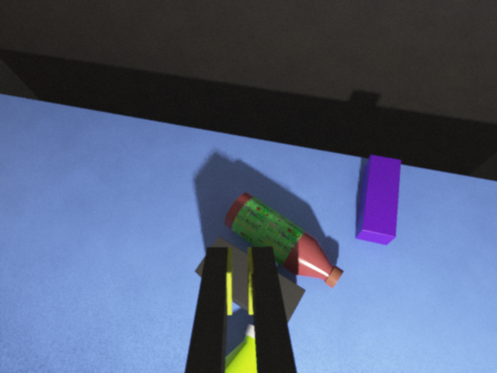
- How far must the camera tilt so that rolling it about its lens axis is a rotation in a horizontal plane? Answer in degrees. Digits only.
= 26
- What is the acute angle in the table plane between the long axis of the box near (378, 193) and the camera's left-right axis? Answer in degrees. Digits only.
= 76
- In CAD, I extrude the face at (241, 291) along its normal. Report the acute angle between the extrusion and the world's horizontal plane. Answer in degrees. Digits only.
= 90
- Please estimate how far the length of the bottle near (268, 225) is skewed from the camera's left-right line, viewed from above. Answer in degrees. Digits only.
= 37
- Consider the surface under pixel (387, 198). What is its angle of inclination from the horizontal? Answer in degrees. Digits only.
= 0
